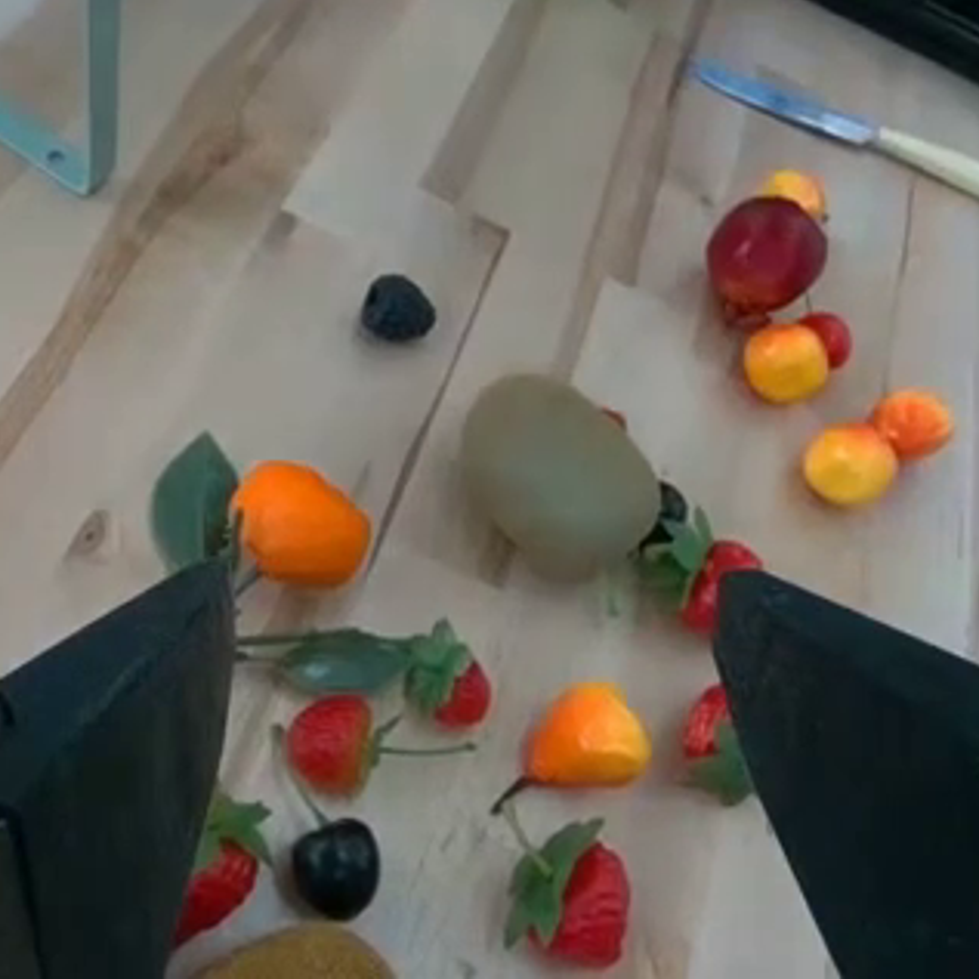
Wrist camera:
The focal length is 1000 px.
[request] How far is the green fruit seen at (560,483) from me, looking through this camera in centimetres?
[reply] approx. 31.7 cm
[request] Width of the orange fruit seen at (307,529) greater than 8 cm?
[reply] no
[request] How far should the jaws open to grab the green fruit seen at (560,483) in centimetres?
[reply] approx. 7.0 cm
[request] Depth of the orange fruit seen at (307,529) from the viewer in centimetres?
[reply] approx. 28.7 cm
